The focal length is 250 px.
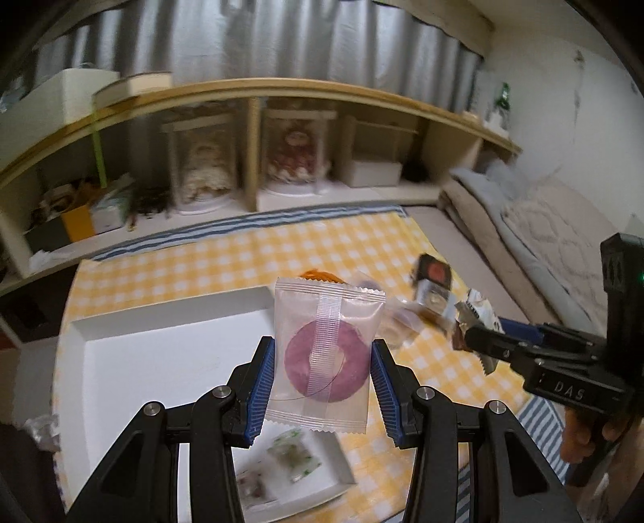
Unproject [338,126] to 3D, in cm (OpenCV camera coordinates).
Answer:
(4.2, -40.2, 56.7)

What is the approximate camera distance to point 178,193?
43.5 cm

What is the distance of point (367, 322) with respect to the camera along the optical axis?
0.379 ft

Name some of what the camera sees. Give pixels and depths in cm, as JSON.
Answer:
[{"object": "purple round pastry", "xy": [327, 356], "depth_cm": 11.2}, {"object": "white tray", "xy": [161, 354], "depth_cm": 26.2}]

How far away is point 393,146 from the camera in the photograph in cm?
62.9

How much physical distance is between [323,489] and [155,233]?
0.486m

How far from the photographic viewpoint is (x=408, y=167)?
2.617ft

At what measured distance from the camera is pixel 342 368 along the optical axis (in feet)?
0.361

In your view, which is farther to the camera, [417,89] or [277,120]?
[417,89]

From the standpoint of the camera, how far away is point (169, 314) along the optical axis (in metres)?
0.266

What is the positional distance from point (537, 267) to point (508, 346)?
18.41 inches

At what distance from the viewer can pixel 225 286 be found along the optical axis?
0.357m

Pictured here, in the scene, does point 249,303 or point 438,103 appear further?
point 438,103

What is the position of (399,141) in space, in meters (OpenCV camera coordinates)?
(0.219, -0.403, 0.621)

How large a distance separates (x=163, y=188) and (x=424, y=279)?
0.614 m

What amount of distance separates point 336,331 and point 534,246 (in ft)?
2.014

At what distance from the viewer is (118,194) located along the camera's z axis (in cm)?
40.2

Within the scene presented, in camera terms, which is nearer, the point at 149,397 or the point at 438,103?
the point at 149,397
